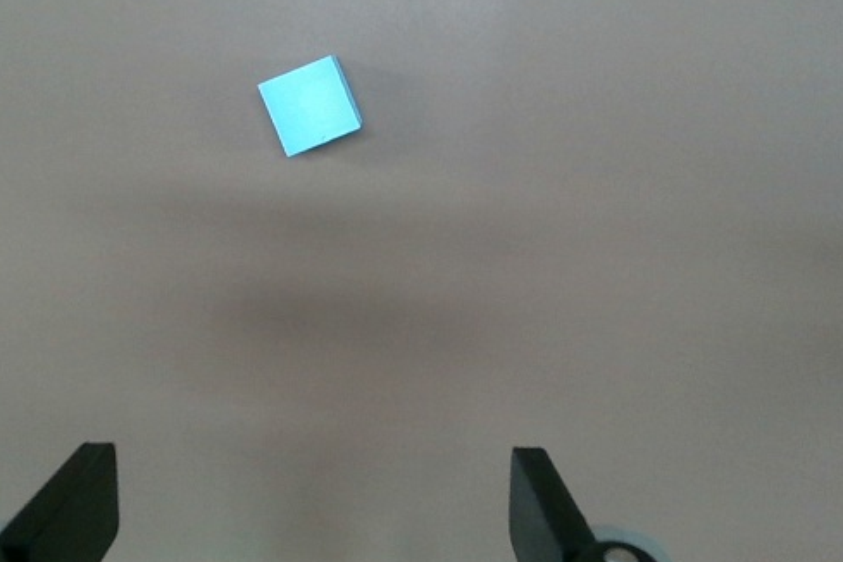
Input: my fingertips and the blue block at 309,100, less than 20 centimeters apart? Answer yes or no.
Output: no
